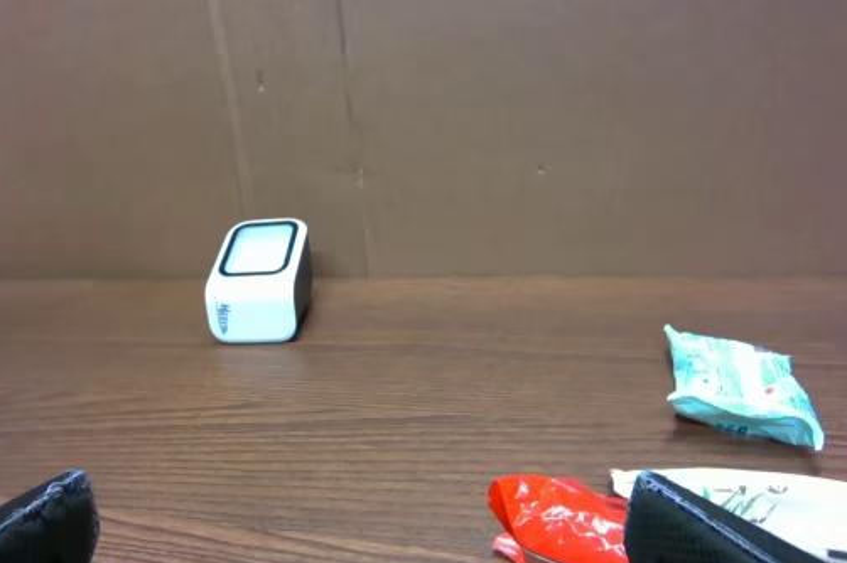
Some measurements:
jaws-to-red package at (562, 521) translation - 9.1 centimetres to the right, then 12.0 centimetres down, then 10.9 centimetres forward.
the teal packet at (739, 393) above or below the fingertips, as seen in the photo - Above.
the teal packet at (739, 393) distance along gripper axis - 22.8 centimetres.
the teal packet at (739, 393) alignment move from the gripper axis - 24.8 centimetres to the right, then 13.2 centimetres down.
